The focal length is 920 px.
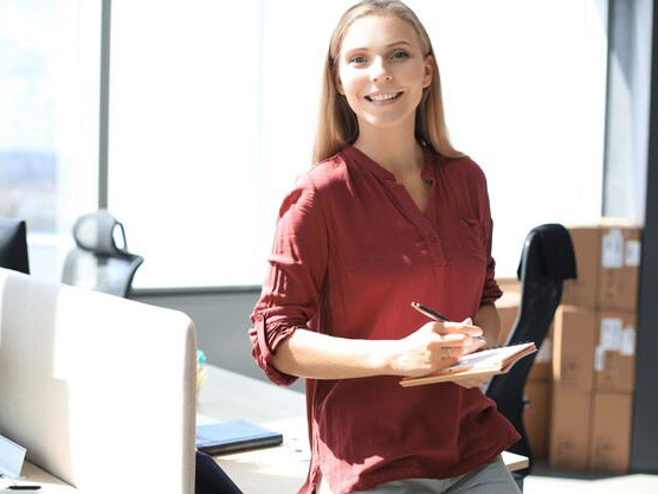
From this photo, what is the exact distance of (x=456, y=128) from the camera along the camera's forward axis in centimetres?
517

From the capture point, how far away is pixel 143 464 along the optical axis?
137 centimetres

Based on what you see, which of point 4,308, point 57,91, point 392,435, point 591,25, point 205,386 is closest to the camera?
point 392,435

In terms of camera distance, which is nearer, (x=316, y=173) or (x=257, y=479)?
(x=316, y=173)

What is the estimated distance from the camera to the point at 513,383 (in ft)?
9.55

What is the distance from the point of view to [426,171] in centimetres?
158

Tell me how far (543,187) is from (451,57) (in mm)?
973

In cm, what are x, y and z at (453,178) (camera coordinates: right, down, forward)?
(22, -12, 160)

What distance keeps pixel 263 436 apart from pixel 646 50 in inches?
134

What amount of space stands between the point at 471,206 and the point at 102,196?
2955 millimetres

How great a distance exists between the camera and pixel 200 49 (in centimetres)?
446

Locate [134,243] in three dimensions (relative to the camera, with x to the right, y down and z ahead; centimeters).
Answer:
(-93, -2, 442)

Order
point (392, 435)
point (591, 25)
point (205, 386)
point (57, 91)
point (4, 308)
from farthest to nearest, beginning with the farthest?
point (591, 25)
point (57, 91)
point (205, 386)
point (4, 308)
point (392, 435)

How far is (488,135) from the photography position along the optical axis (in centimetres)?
525

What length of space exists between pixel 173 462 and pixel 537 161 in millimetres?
4380

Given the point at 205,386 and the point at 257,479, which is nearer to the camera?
the point at 257,479

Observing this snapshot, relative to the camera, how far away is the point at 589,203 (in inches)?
213

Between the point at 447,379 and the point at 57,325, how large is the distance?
68 centimetres

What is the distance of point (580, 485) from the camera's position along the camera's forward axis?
14.4 feet

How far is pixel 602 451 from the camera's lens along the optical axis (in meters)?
4.67

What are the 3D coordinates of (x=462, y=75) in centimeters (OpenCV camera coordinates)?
(74, -96, 512)

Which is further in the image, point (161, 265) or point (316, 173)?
point (161, 265)

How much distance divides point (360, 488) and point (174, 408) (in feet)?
1.01
